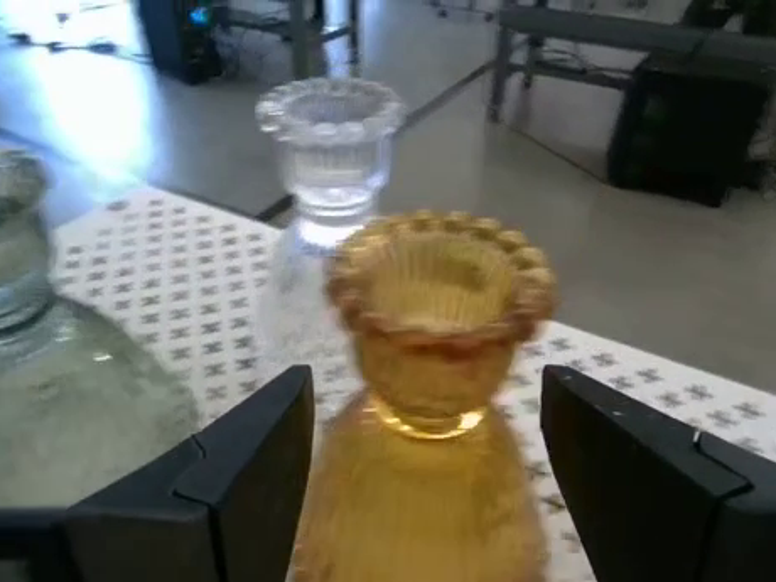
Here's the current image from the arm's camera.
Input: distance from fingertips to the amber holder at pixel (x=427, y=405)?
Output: Distance is 0.7 in.
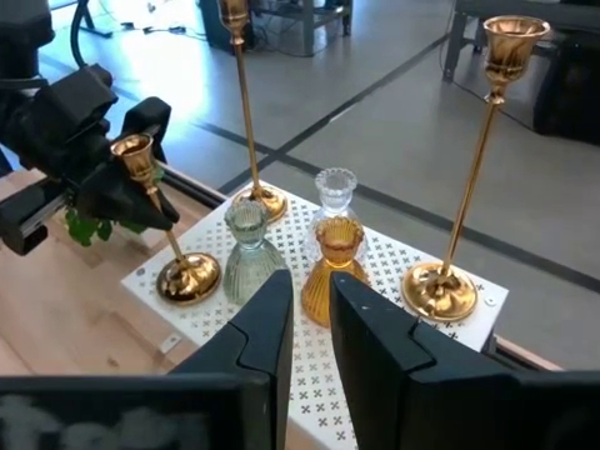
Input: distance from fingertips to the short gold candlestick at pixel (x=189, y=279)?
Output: Distance is 12.4 in.
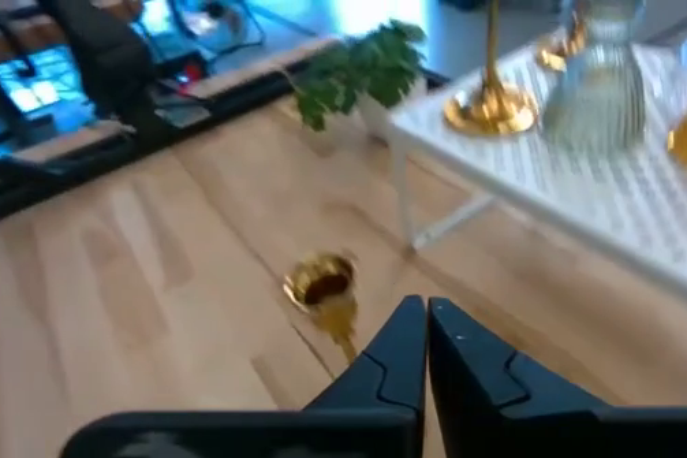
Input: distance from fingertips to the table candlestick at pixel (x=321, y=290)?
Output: Distance is 3.9 in.
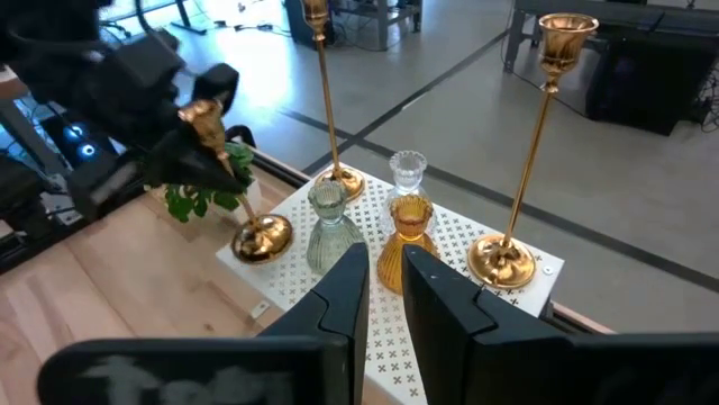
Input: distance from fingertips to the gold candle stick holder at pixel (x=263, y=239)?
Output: Distance is 12.7 in.
